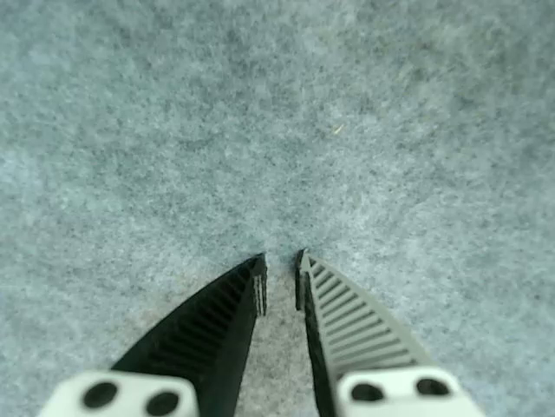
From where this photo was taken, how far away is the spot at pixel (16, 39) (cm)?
Around 10.2 cm
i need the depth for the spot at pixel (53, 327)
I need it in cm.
Around 12.7 cm
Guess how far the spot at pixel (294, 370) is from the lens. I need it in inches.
Around 5.2 in
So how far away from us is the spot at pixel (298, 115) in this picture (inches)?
Around 4.2 in
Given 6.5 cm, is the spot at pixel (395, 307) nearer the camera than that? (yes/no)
No
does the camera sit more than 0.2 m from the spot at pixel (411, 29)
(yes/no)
No
